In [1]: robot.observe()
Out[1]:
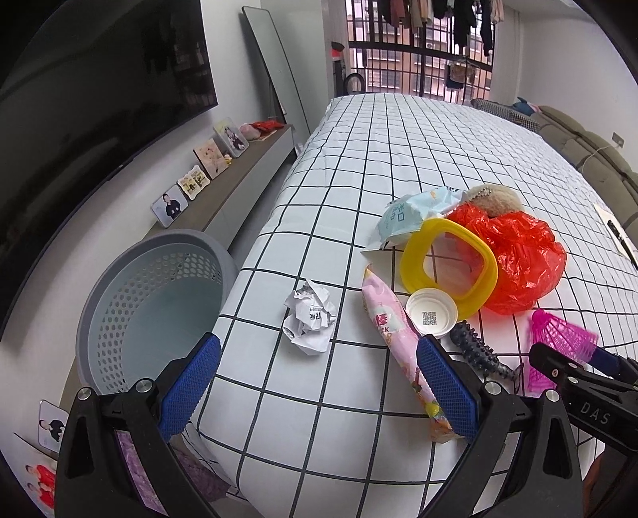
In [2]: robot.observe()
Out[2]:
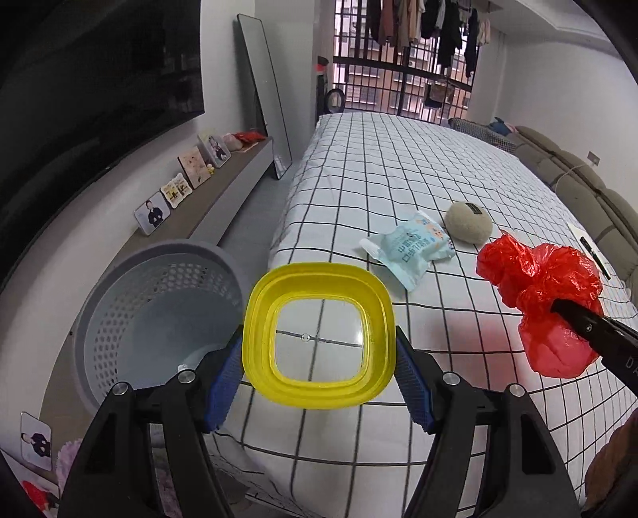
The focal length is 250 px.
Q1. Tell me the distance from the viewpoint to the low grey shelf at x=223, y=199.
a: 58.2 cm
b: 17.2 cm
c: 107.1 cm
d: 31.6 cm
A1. c

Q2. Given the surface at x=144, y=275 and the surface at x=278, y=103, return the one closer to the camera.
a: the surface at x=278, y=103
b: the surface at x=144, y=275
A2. b

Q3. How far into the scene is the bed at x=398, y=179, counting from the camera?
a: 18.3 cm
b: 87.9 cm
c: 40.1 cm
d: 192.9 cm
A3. c

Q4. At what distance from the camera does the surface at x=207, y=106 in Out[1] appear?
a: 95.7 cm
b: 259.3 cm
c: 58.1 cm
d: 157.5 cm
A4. a

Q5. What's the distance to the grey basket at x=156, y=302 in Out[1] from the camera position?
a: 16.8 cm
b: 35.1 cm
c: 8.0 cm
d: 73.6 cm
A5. b

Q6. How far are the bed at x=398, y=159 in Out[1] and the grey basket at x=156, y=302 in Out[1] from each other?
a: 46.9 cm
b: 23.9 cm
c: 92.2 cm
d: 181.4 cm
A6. a

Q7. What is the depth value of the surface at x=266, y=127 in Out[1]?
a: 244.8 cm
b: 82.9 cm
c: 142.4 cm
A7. c

